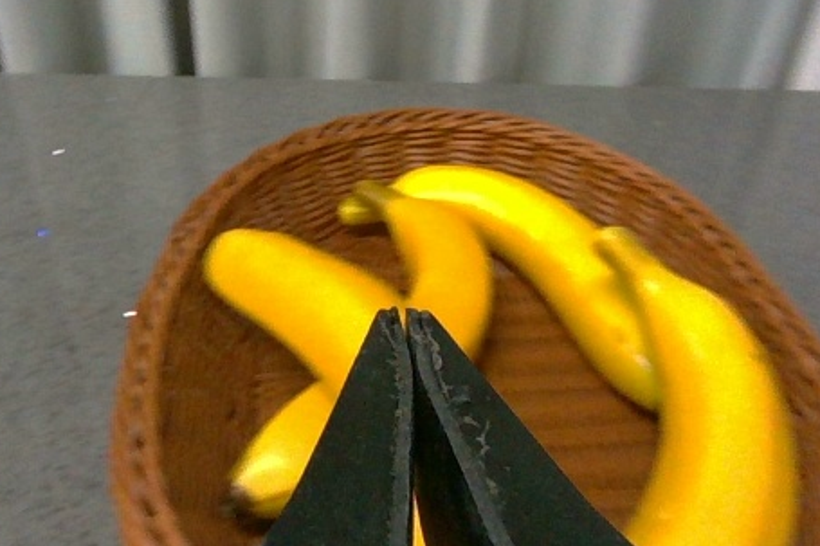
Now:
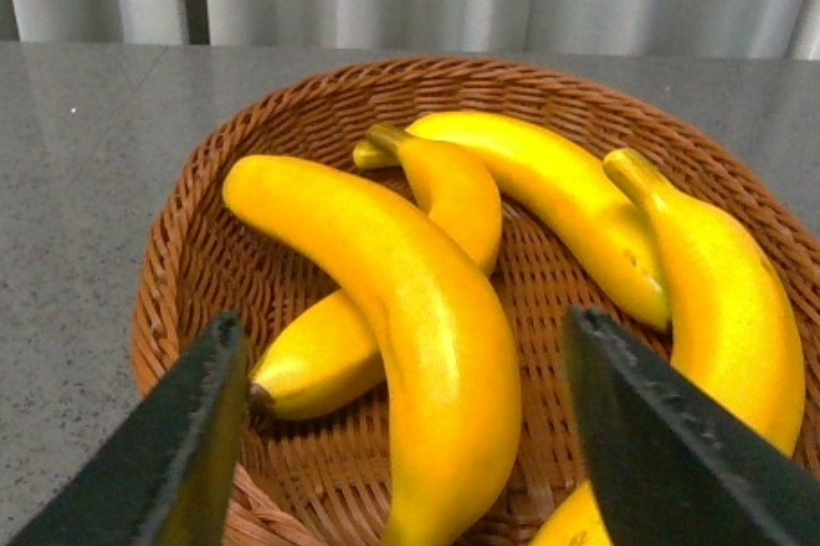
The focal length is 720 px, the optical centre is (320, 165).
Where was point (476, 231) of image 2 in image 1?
[465, 307]
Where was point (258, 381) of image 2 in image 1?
[243, 478]
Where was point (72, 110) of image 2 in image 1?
[57, 152]
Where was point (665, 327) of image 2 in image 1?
[653, 408]
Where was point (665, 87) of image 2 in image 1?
[656, 121]
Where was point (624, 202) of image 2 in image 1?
[613, 276]
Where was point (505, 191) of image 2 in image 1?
[495, 251]
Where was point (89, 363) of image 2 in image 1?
[71, 444]
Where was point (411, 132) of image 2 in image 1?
[399, 189]
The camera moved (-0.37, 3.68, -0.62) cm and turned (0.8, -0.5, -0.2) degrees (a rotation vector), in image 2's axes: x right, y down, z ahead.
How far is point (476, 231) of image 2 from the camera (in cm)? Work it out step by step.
Same point in image 1: (465, 307)
Lens distortion: small
Without the rotation = (465, 307) rotated by (-0.8, 0.5, 0.2) degrees = (471, 318)
Disparity in y = 318 - 231 = 87 px
Pixels from centre = 318 - 165 = 153 px
Depth = (focal length * move down - pixels from centre * move ahead) / disparity = (720 * 3.68 - 153 * (-0.62)) / 87 = (2649.6 - (-94.86)) / 87 = 2744.46 / 87 = 31.5 cm
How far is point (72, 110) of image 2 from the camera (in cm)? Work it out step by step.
Same point in image 1: (57, 152)
Lens distortion: small
Without the rotation = (57, 152) rotated by (-0.8, 0.5, 0.2) degrees = (64, 161)
Disparity in y = 161 - 110 = 51 px
Pixels from centre = 161 - 165 = -4 px
Depth = (focal length * move down - pixels from centre * move ahead) / disparity = (720 * 3.68 - (-4) * (-0.62)) / 51 = (2649.6 - 2.48) / 51 = 2647.12 / 51 = 51.9 cm
